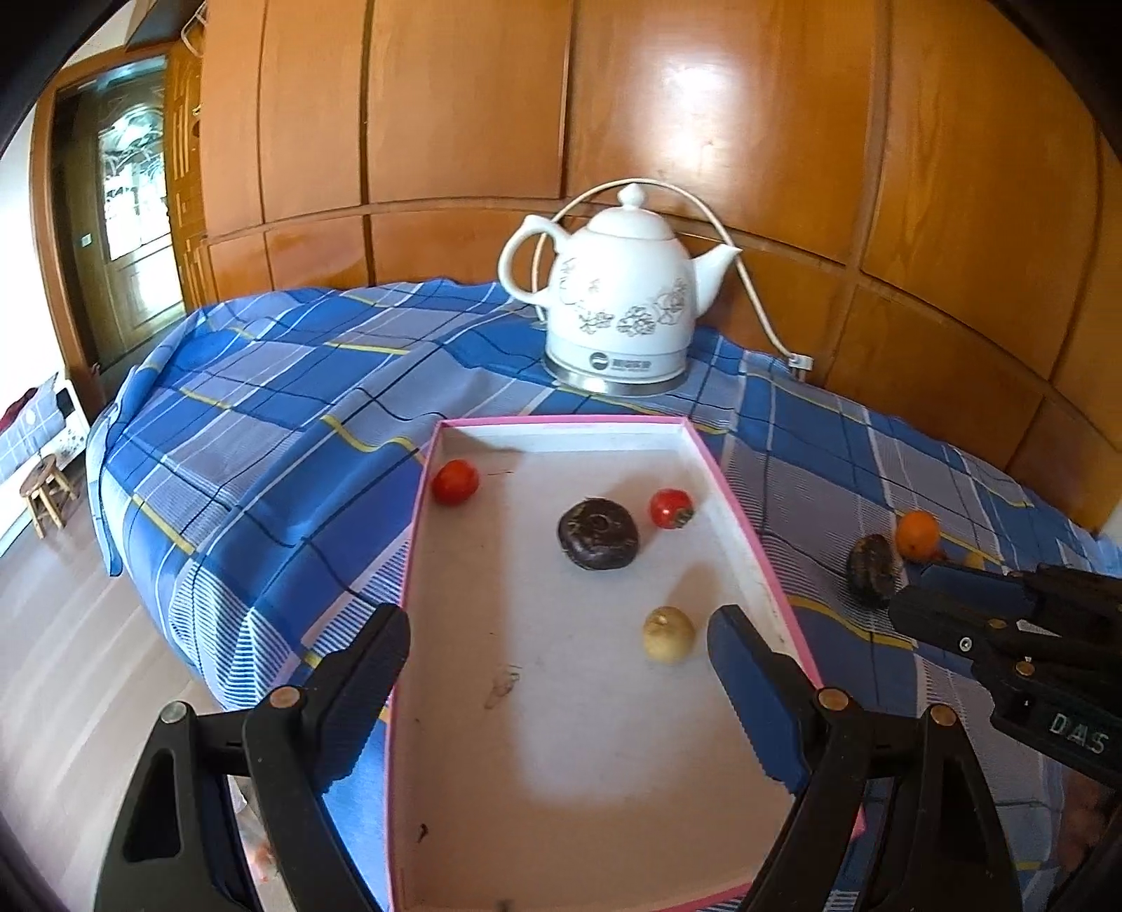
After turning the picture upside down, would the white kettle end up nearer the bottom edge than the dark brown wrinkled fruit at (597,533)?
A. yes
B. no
A.
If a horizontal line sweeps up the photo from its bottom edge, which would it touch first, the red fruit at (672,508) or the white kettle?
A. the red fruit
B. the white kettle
A.
